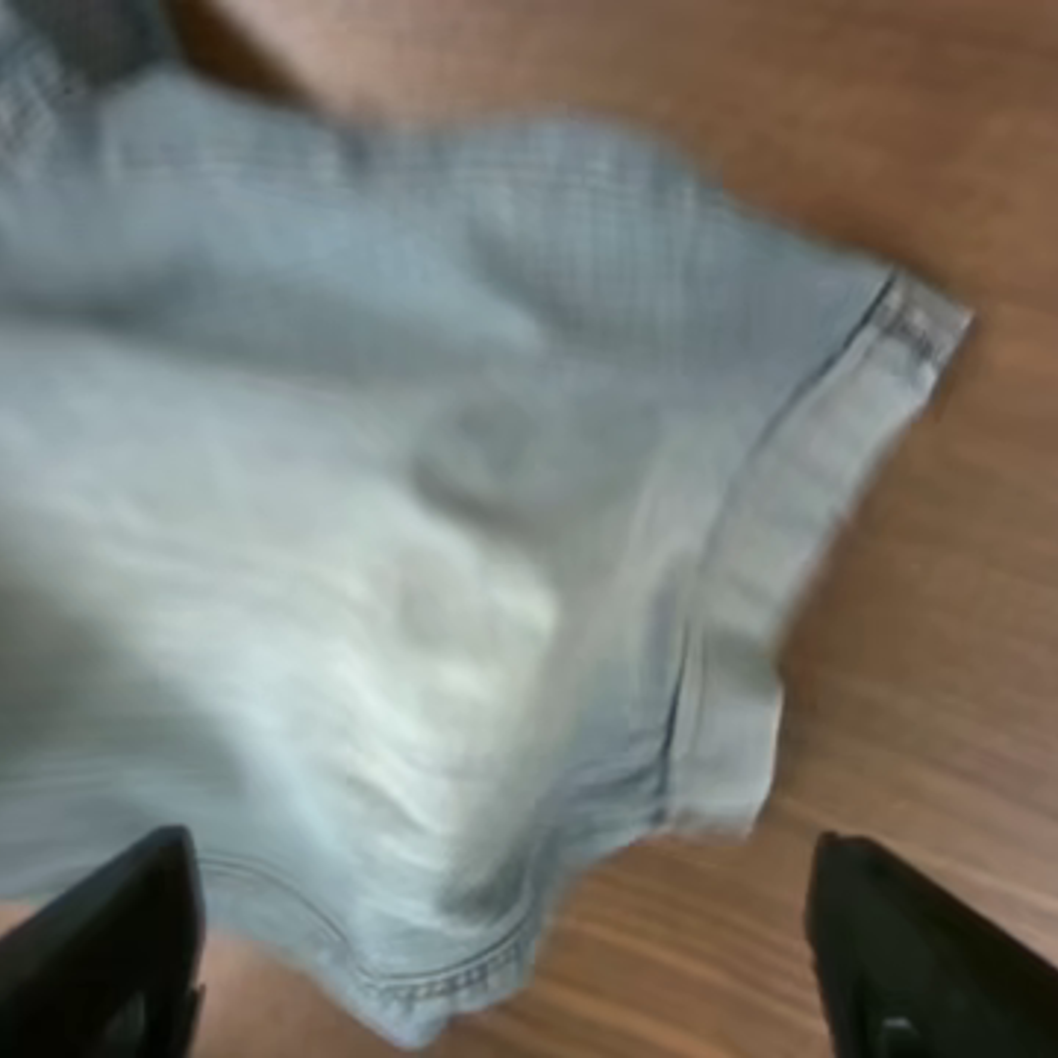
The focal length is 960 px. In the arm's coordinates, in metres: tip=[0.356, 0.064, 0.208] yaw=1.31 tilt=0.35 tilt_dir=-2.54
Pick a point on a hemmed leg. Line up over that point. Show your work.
Hemmed leg: pixel (330, 589)
Where the gripper would land: (712, 506)
Error right in the picture ≈ -0.126 m
Error up in the picture ≈ -0.034 m
Picture right, in the arm's axes = (cos(yaw), sin(yaw)) = (cos(1.31), sin(1.31)) = (0.258, 0.966)
Picture up, in the arm's axes = (-sin(yaw), cos(yaw)) = (-0.966, 0.258)
Move = error right × picture right + error up × picture up = -0.126 × (0.258, 0.966) + (-0.034) × (-0.966, 0.258) = (0.000, -0.130) m
New position = tip + move = (0.356, 0.064) + (0.000, -0.130) = (0.356, -0.066) m
Length of the move = √(0.000² + (-0.130)²) = 0.130 m
Lined up before the move (within 0.02 m)? 0.130 ≥ 0.02, so no
